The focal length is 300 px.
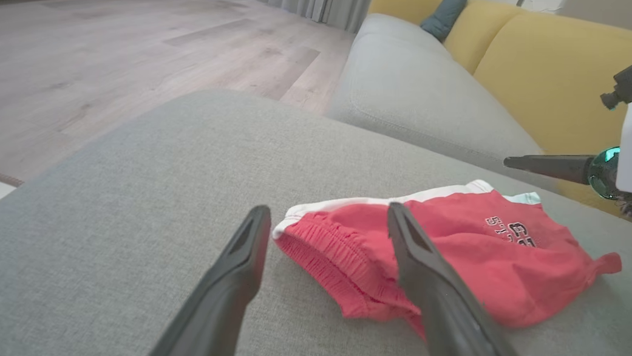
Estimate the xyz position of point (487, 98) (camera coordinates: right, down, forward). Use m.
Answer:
(0.572, -0.267, 0.971)

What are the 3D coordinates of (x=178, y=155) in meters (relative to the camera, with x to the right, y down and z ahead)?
(-0.137, -0.022, 0.301)

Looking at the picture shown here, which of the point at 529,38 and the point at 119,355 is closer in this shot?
the point at 119,355

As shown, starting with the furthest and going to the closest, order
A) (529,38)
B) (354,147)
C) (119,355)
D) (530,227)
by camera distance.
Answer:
1. (529,38)
2. (354,147)
3. (530,227)
4. (119,355)

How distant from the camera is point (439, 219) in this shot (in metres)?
0.250

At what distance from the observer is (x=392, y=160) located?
15.55 inches

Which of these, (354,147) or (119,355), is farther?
(354,147)

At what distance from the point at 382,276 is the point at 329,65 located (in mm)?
2076

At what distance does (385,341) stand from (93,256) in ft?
0.673

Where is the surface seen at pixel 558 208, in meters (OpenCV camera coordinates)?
(0.350, 0.043, 0.407)

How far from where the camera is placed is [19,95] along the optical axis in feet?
3.006

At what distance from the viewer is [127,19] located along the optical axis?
1.729 metres

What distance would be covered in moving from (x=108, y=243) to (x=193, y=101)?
262mm

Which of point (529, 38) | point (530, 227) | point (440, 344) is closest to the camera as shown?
point (440, 344)

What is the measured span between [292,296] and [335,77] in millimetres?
1856

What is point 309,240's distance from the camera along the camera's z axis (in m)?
0.185

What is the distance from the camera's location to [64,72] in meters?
1.091

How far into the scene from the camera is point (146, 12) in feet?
6.330

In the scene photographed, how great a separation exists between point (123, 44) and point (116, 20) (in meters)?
0.366

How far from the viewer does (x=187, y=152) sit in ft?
1.015

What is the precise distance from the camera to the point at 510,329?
0.715ft

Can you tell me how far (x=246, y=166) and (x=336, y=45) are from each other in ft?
8.705
